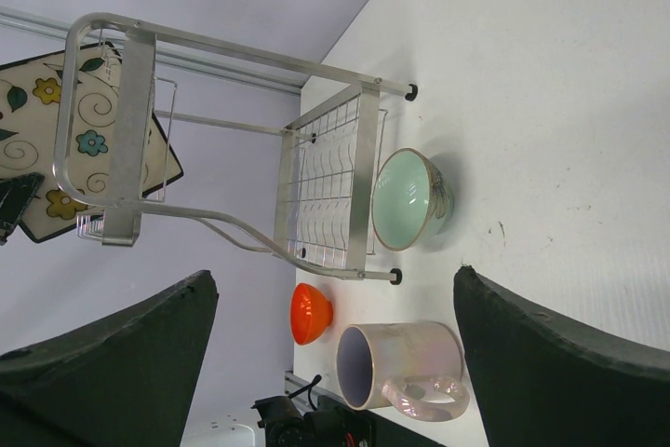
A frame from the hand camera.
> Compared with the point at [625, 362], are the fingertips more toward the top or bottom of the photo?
Top.
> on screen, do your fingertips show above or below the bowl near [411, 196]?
Below.
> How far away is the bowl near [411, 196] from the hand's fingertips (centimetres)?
37.0 centimeters.
